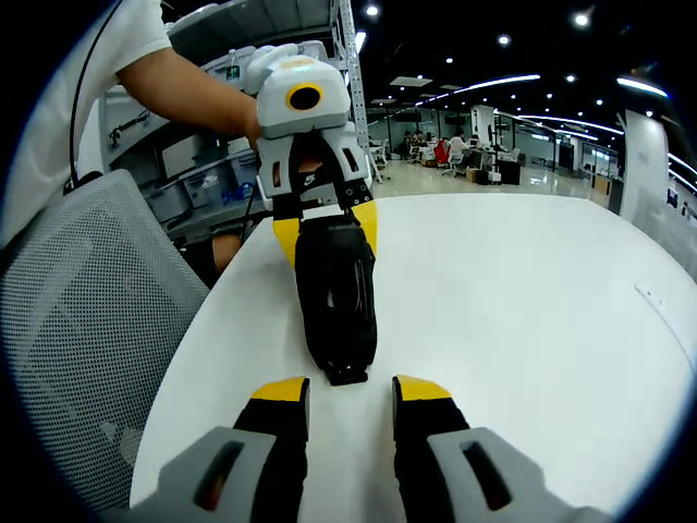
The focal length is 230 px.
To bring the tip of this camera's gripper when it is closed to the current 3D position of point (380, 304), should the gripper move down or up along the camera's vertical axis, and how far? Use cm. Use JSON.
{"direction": "up", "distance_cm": 3.2}

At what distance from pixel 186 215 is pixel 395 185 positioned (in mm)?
3379

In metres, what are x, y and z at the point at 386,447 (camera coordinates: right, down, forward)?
(0.018, 0.094, 0.096)

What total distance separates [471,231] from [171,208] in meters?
1.52

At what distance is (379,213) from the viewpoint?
408mm

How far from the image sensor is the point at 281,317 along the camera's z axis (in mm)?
196

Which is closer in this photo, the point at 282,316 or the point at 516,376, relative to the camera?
the point at 516,376

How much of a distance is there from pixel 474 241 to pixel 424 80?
5.71 meters

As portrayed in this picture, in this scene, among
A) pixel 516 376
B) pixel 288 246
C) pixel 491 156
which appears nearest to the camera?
pixel 516 376

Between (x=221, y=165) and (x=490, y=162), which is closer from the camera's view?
(x=221, y=165)

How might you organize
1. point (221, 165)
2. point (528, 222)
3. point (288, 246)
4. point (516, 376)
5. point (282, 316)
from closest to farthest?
point (516, 376) < point (288, 246) < point (282, 316) < point (528, 222) < point (221, 165)

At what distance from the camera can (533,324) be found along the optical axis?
0.483 ft

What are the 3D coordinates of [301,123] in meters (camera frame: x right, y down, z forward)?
(-0.041, -0.115, 0.152)

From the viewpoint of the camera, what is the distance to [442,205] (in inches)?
16.56

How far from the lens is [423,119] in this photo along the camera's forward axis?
5.00 metres

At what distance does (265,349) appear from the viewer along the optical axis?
165 millimetres

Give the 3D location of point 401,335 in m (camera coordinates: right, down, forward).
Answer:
(0.036, 0.048, 0.166)

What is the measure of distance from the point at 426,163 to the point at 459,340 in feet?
18.79

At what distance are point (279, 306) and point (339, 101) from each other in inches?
7.34

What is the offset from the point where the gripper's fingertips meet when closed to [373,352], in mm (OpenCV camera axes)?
(8, -12, 7)

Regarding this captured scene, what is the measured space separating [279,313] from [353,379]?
103 mm

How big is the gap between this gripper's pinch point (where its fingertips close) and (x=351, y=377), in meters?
0.007

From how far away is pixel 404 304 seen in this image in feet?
0.64

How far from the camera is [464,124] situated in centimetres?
473.9

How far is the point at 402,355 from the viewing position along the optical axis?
14.9 cm

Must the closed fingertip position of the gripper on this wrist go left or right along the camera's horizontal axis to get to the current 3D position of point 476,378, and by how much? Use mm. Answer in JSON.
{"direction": "right", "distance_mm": 76}
